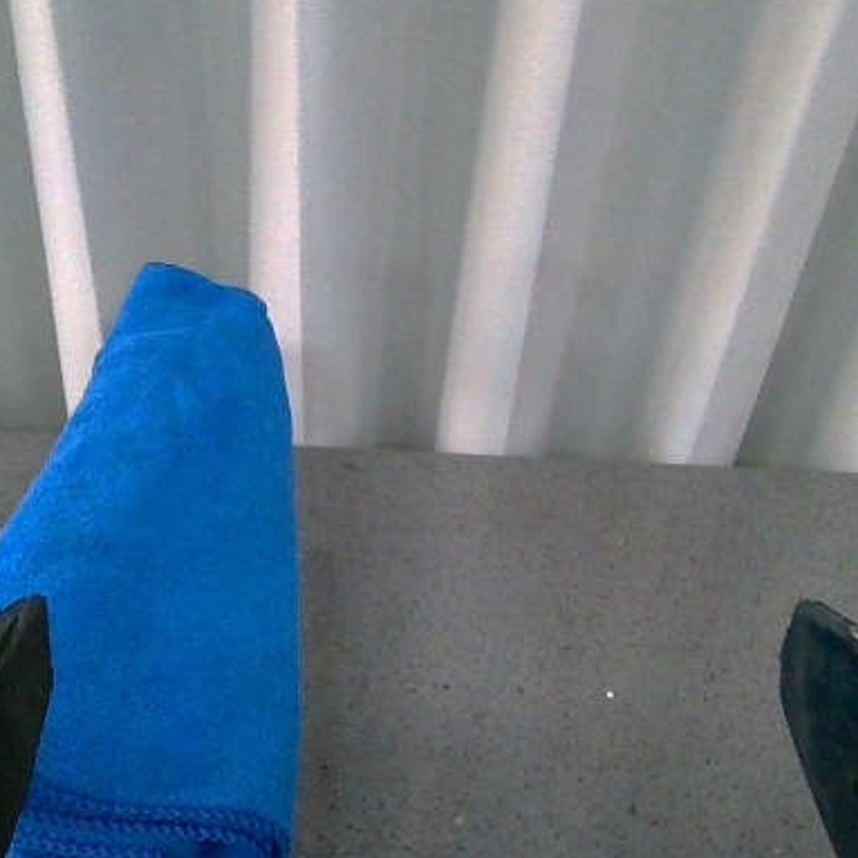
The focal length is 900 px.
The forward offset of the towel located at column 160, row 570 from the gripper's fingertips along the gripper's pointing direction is 0.188 metres.
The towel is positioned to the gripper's left.
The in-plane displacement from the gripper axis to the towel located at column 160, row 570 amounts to 0.070 metres left and 0.136 metres down.
